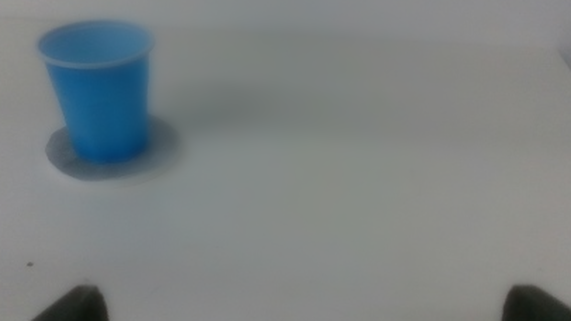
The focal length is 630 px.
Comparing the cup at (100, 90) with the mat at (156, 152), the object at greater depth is the mat.
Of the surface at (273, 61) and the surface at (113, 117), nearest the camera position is the surface at (113, 117).
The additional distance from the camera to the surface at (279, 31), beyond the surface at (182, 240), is 0.267 meters.
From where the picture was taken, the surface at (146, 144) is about 0.434 meters away.
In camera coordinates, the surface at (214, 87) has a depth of 0.527 meters.
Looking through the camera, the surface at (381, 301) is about 0.325 meters away.
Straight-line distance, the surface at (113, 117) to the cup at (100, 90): 0.023 meters.
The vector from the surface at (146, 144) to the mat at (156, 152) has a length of 0.011 meters.
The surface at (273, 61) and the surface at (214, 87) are 0.079 meters apart.
